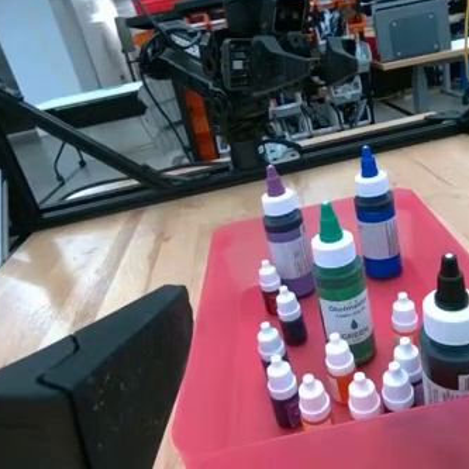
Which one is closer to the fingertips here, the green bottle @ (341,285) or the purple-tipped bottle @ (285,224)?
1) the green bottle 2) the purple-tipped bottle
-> 1) the green bottle
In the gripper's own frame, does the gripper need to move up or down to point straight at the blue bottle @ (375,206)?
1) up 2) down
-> 2) down
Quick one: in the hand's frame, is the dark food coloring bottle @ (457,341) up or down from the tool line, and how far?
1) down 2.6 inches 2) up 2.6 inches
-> 1) down 2.6 inches
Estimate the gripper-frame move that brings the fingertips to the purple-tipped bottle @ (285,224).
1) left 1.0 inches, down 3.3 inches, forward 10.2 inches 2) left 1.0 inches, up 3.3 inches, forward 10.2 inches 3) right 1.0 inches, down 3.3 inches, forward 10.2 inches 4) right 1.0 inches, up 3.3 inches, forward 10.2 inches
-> 1) left 1.0 inches, down 3.3 inches, forward 10.2 inches
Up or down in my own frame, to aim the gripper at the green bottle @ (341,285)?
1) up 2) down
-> 2) down
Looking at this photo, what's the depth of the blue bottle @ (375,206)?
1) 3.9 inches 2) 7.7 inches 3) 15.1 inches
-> 3) 15.1 inches
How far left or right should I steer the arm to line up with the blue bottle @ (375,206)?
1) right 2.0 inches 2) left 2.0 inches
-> 1) right 2.0 inches
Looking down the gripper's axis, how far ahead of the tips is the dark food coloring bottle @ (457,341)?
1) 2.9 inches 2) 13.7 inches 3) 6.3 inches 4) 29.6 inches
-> 1) 2.9 inches
